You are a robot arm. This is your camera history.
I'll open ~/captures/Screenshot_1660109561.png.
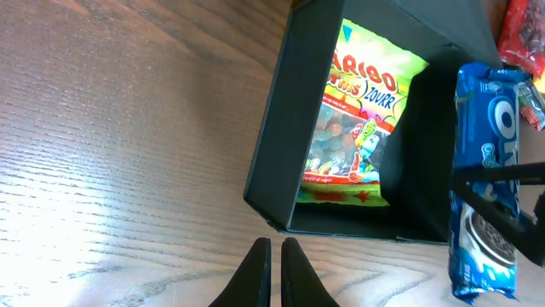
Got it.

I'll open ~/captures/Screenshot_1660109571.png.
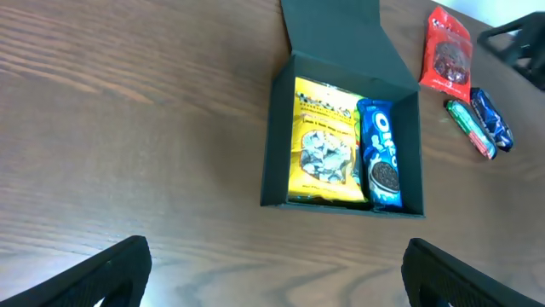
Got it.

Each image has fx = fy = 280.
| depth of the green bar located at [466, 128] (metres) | 0.51 |
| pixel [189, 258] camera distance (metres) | 0.32 |
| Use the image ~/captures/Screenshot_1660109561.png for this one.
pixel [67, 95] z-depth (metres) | 0.19 |
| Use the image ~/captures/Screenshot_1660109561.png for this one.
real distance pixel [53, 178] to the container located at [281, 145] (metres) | 0.17 |
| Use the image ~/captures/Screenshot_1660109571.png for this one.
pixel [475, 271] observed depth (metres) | 0.07 |
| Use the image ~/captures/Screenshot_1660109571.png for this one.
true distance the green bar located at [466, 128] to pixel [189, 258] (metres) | 0.52 |
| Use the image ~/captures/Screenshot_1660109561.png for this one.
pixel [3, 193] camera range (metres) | 0.19 |
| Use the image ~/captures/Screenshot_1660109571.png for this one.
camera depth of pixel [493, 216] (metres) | 0.51 |
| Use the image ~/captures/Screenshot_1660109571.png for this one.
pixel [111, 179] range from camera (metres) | 0.31 |
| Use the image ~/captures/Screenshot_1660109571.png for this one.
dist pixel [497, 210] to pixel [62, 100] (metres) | 0.71 |
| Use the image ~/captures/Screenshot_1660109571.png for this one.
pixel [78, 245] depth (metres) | 0.29 |
